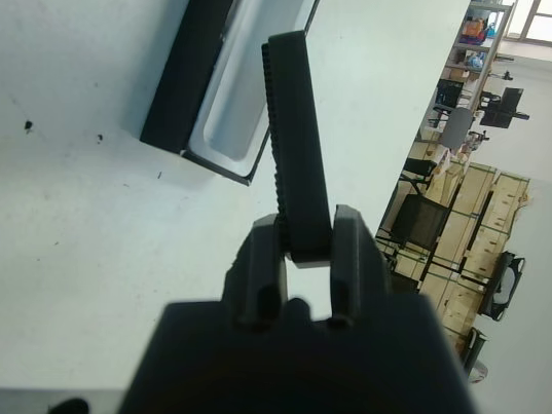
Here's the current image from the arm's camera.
- How far off is the spot at (548, 396) from whoever took this picture?
- 2431 mm
- How far off is the spot at (483, 394) from whoever took this picture?
- 2618 mm
- How far off is the spot at (253, 124) from whoever took this picture?
- 147 mm
- How far off is the spot at (388, 189) from whoever took this picture?
- 589 mm
- How far off is the spot at (500, 83) from whoever took this picture?
- 3630 mm
- How far off is the spot at (59, 69) from whoever took this picture?
- 94 mm
- What's the distance from my viewpoint to the spot at (14, 358)?
- 106 mm
